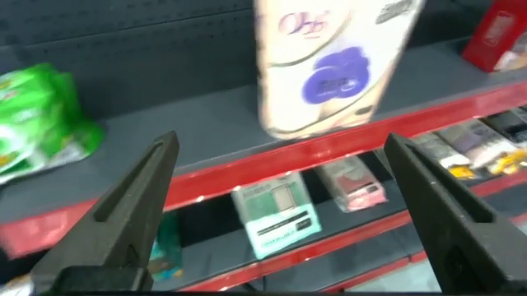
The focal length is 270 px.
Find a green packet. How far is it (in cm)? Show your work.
Position in the image: (41, 123)
Endpoints: (24, 69), (55, 166)
Size in pixels = √((55 - 24)² + (166 - 69)²) = 102 px
Real size ≈ 11.0 cm
Distance = focal length · real size / size in pixels = 270 · 11.0 / 102 = 29.1 cm
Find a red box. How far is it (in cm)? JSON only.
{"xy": [494, 33], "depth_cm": 41.5}
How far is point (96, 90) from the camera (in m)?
0.428
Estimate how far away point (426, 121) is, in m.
0.399
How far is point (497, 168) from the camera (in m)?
0.792
